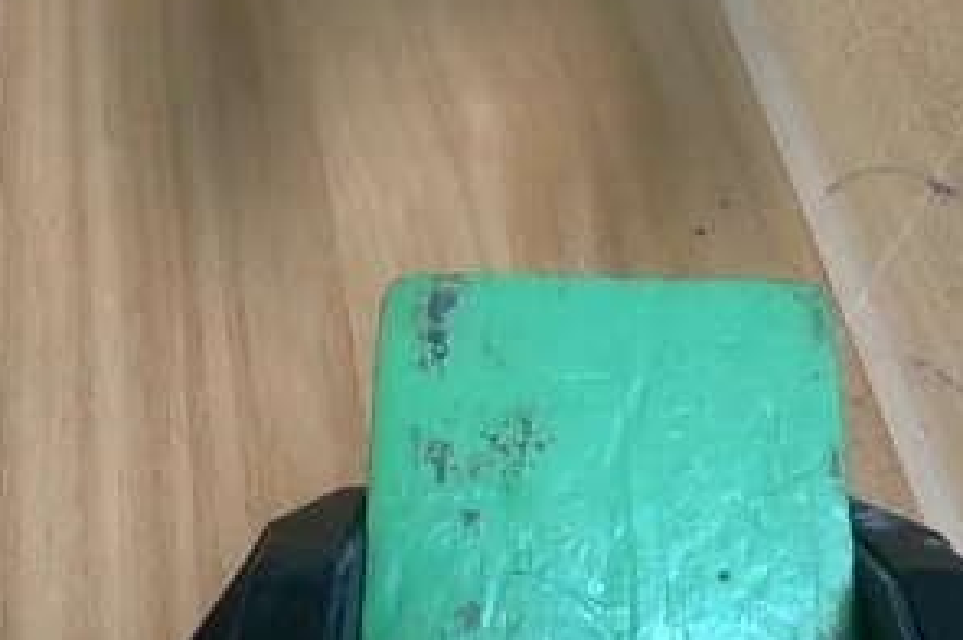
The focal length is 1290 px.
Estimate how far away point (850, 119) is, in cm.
23.4
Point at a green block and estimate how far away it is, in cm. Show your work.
Position in the image: (612, 533)
Edges: (368, 530), (851, 540)
Size in the image = sqrt((851 - 368)**2 + (540 - 530)**2) = 483 px
Actual size ~ 3.8 cm
Distance from the camera = focal length * actual size / size in the image = 1290 * 3.8 / 483 = 10.1 cm
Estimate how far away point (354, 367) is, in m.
0.209
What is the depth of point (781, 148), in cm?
23.0
